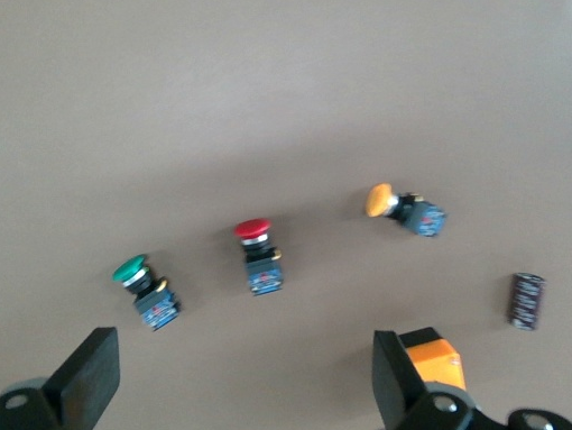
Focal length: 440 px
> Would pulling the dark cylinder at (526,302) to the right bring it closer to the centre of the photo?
No.
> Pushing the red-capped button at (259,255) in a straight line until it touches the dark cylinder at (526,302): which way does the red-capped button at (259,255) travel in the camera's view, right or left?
Right.
